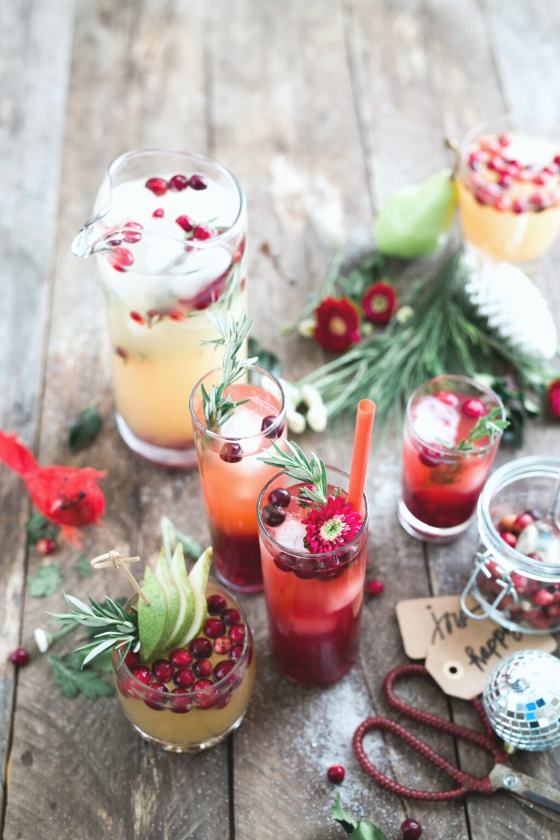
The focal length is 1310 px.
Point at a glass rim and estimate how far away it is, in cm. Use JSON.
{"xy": [215, 684], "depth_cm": 78.7}
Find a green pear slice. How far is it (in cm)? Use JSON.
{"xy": [183, 599], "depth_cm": 80.8}
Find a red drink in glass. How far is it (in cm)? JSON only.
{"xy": [312, 590], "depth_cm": 80.5}
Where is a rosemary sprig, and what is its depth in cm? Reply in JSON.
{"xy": [230, 367], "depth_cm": 83.5}
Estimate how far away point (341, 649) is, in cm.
86.0
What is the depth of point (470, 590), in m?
0.921
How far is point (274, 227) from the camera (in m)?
1.155
